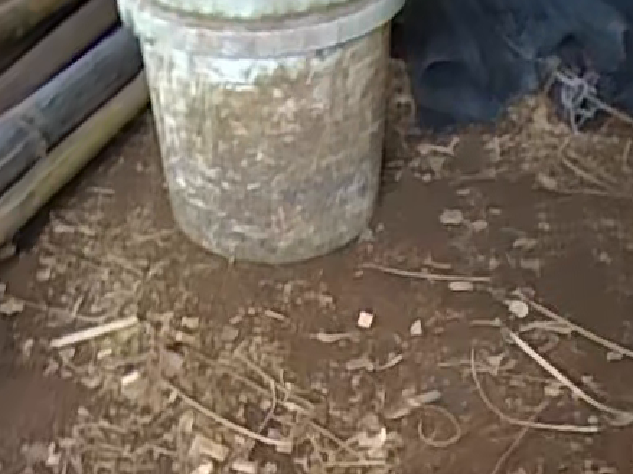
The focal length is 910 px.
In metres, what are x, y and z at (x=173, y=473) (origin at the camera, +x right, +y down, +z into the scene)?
(-0.127, 0.210, 0.812)

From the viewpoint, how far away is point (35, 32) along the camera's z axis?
1.166 metres

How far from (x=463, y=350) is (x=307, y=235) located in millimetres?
221

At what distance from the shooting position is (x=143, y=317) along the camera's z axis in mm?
969

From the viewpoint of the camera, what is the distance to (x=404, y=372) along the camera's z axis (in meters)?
0.917

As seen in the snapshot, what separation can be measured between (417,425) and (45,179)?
0.521 m

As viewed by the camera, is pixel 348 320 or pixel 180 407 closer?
pixel 180 407

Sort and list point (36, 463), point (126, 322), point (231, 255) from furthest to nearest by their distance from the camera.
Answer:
point (231, 255)
point (126, 322)
point (36, 463)

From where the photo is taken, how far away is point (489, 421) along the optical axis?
86.2 centimetres

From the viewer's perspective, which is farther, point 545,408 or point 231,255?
point 231,255

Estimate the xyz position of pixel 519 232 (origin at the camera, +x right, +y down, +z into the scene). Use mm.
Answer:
(241, -6, 1095)

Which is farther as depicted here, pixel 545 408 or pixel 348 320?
pixel 348 320

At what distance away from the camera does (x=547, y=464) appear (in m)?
0.818

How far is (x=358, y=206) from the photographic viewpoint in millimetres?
1066

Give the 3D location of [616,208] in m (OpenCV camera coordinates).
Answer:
(0.364, -0.036, 1.126)

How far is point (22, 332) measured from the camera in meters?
0.955

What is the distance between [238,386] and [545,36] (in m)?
0.716

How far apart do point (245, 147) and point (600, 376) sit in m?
0.416

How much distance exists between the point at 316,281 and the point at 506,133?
41.1 centimetres

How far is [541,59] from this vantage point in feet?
4.305

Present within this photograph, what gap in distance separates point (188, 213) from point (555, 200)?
0.453 m

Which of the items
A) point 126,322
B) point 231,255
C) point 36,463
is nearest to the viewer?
point 36,463

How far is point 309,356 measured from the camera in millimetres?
931
